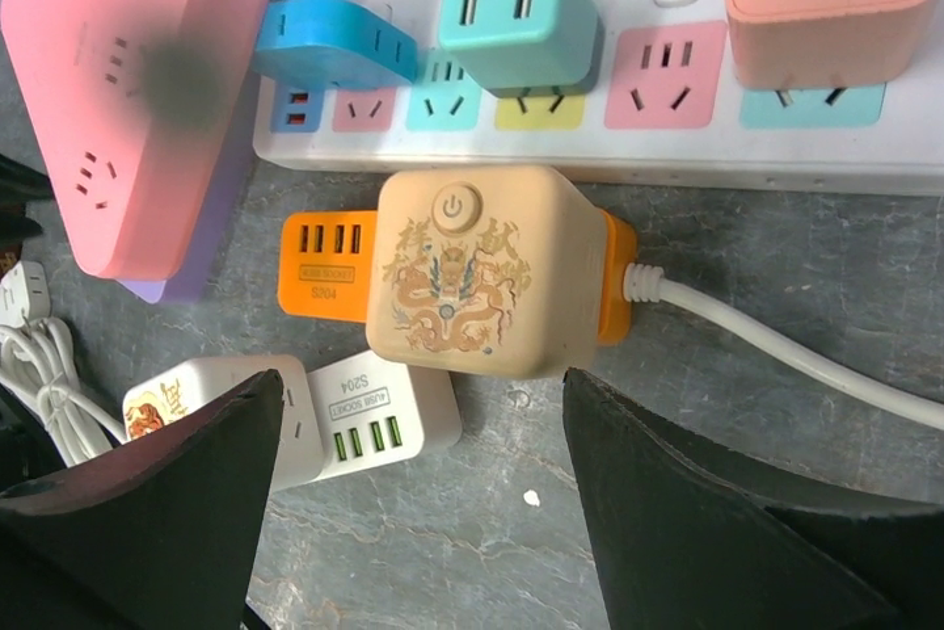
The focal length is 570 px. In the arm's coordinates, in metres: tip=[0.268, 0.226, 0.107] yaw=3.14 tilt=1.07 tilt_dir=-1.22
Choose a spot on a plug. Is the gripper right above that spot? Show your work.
Plug: pixel (833, 42)
Spot straight below the gripper: (439, 381)
Offset right in the image ≈ 0.095 m
Offset up in the image ≈ 0.081 m
Image right, in the arm's axes = (cos(yaw), sin(yaw)) = (cos(3.14), sin(3.14)) = (-1.000, 0.002)
Image up, in the arm's axes = (-sin(yaw), cos(yaw)) = (-0.002, -1.000)
Move = offset right * image right + offset up * image up = 0.095 * (-1.000, 0.002) + 0.081 * (-0.002, -1.000) = (-0.095, -0.081) m
New position = tip + move = (0.268, 0.226) + (-0.095, -0.081) = (0.173, 0.145) m
Length of the move = sqrt((-0.095)^2 + (-0.081)^2) = 0.125 m
Lined up (within 0.02 m)? 0.125 >= 0.02, so no
